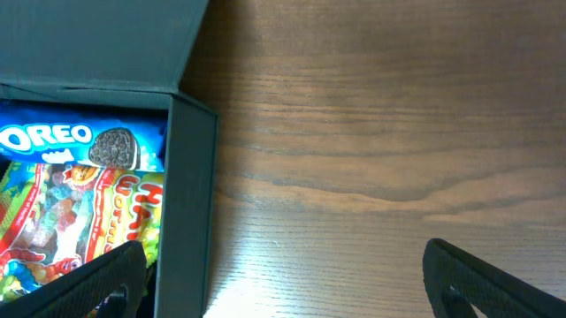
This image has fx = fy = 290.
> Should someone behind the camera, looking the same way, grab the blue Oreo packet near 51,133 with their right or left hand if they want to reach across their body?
right
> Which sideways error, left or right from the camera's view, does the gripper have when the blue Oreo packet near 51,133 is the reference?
right
